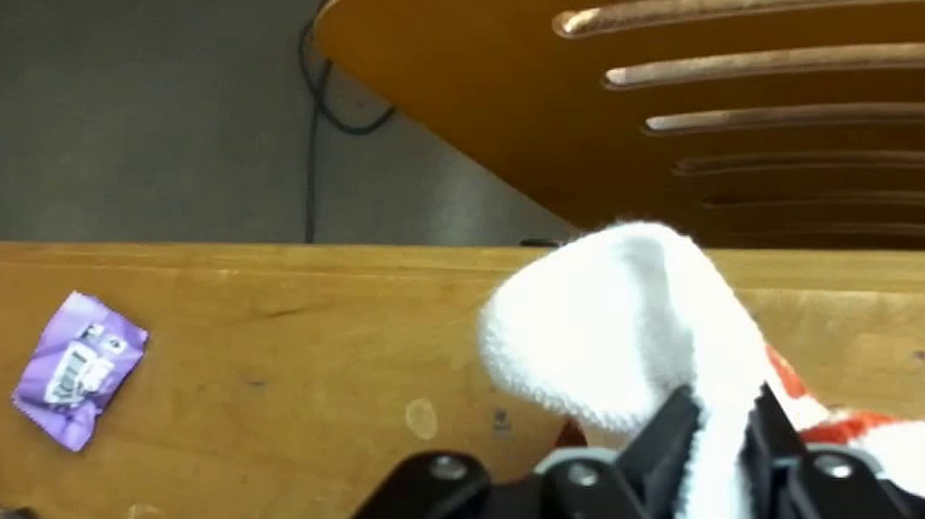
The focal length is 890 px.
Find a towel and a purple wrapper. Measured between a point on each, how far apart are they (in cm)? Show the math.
Towel: pixel (615, 324), depth ≈ 16.6 cm
Purple wrapper: pixel (89, 350), depth ≈ 42.7 cm
Gap across the image ≈ 23.5 cm
Depth gap = 42.7 − 16.6 = 26.1 cm
Straight-line distance = √(gap across the image² + depth gap²) = √(23.5² + 26.1²) = 35.1 cm
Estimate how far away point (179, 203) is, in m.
1.622
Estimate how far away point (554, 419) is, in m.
0.319
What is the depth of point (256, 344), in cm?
39.7
